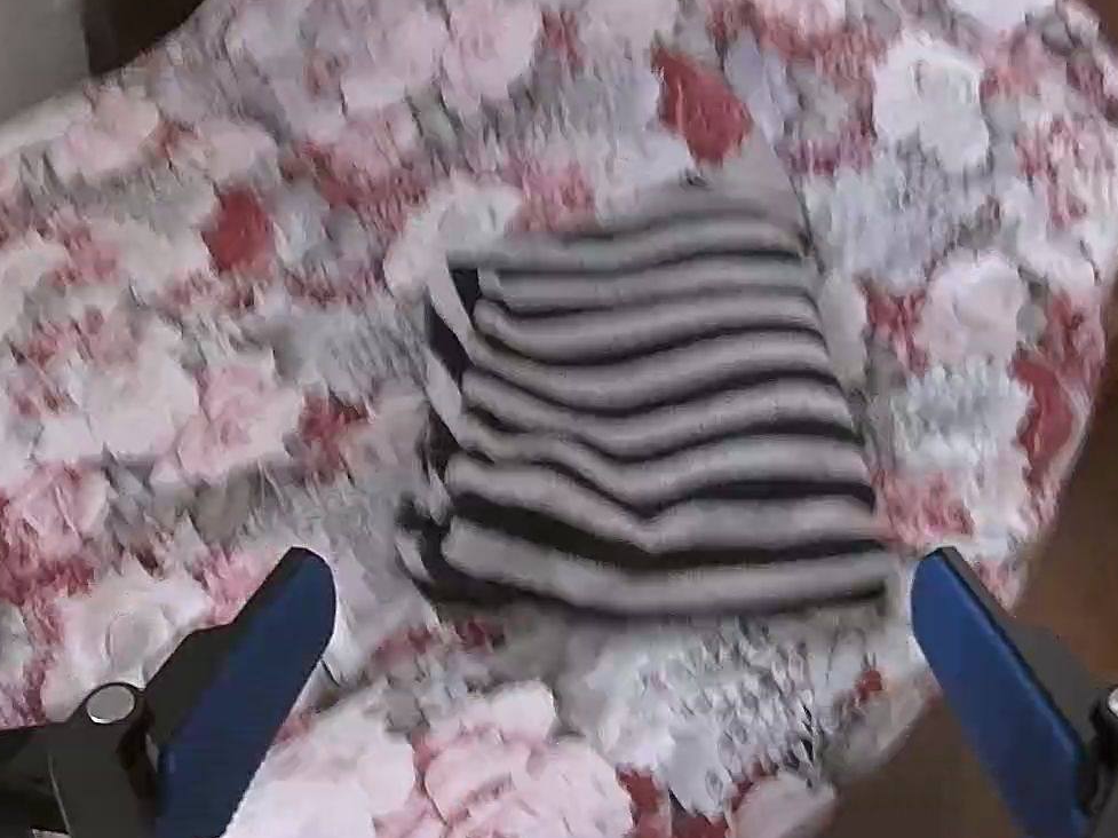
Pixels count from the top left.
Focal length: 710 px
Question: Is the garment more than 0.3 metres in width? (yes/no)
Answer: No

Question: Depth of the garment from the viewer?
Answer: Around 0.298 metres

